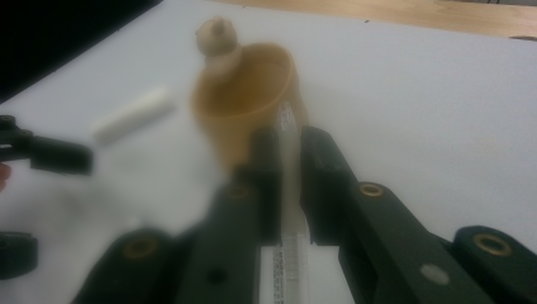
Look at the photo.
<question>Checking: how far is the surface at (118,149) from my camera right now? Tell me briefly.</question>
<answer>Roughly 10.9 in.</answer>
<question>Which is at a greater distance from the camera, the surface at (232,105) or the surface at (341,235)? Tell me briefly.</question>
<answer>It would be the surface at (232,105).</answer>
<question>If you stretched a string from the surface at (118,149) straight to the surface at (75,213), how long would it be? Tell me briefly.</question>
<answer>I'd say 2.8 in.</answer>
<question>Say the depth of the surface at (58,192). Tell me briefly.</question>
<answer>10.1 in or so.</answer>
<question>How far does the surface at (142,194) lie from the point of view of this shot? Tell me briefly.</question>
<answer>About 9.2 in.</answer>
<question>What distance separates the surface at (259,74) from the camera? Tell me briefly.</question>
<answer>Close to 8.2 in.</answer>
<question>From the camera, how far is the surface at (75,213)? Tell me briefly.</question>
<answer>Approximately 9.3 in.</answer>
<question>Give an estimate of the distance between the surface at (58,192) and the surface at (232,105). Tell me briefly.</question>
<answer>Approximately 7.4 in.</answer>
